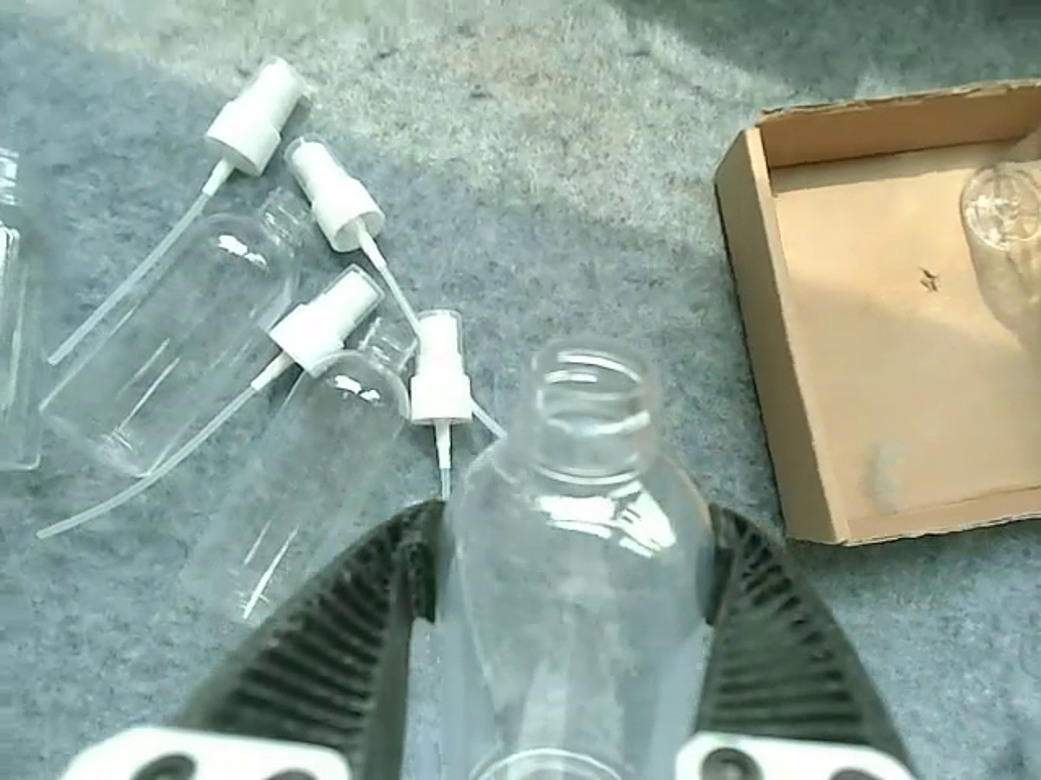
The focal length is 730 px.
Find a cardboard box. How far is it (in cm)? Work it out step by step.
Position in the image: (757, 293)
Opposite edges: (873, 101), (927, 535)
Apparent size = sqrt((927 - 873)**2 + (535 - 101)**2) = 437 px
Actual size ~ 15.9 cm
Distance = focal length * actual size / apparent size = 730 * 15.9 / 437 = 26.6 cm
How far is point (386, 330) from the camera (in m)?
0.29
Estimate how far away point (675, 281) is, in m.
0.30
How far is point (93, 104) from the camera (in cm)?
28.9
